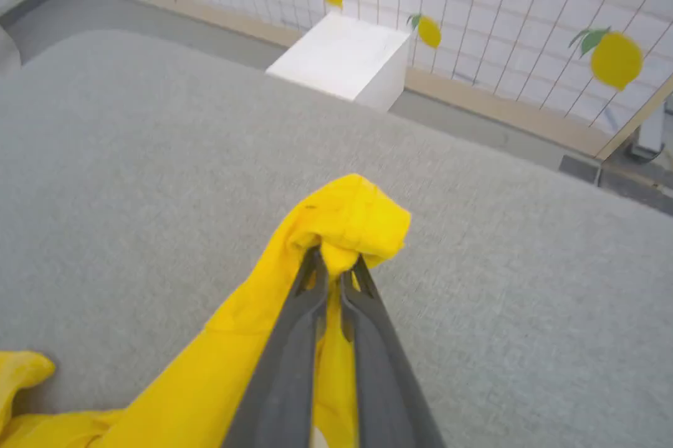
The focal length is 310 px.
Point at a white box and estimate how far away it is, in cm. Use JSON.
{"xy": [345, 60], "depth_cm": 64.0}
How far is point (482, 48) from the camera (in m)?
0.594
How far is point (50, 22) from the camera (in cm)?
116.6
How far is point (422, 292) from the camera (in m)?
0.185
